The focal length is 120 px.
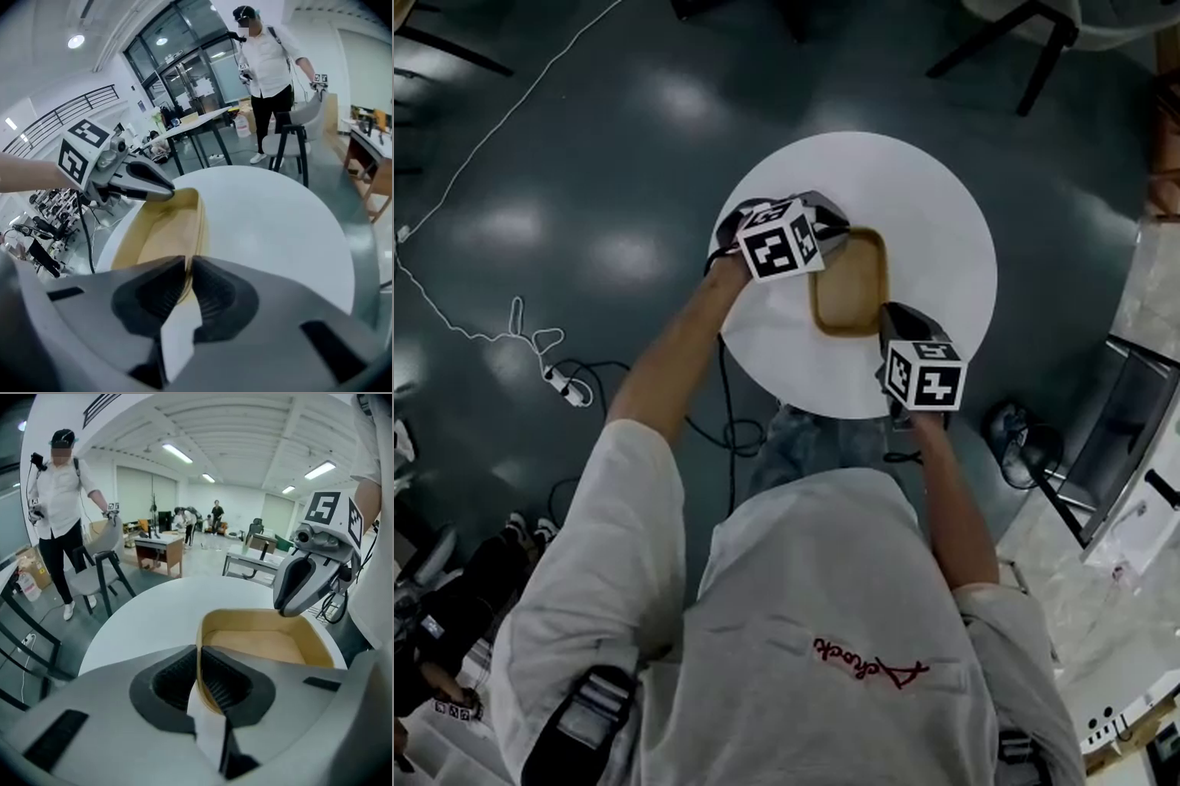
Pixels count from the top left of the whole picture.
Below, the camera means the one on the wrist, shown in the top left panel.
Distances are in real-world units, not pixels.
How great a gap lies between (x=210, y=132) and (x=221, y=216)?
12.570 feet

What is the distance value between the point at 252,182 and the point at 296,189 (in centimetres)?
9.4

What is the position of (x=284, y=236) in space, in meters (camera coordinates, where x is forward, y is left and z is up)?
(0.144, -0.133, -0.060)

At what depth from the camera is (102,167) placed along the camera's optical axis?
13.7cm

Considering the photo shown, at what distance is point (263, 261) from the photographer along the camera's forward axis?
134 millimetres

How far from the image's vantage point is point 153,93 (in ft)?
10.89

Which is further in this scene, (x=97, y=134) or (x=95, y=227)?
(x=95, y=227)

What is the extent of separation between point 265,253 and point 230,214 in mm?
90

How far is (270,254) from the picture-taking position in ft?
0.45

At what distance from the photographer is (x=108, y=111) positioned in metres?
3.10

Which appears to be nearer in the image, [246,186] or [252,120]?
[246,186]

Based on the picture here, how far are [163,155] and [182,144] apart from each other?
3.455 ft

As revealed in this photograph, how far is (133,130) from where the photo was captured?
4.15 m

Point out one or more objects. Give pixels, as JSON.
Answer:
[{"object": "tan container", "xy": [155, 237]}]

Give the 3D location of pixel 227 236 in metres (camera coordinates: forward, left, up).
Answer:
(0.182, -0.051, -0.067)

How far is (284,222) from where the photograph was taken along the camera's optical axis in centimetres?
15.9

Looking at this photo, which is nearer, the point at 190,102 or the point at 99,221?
the point at 99,221

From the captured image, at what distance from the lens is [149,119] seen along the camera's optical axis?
380.6 cm
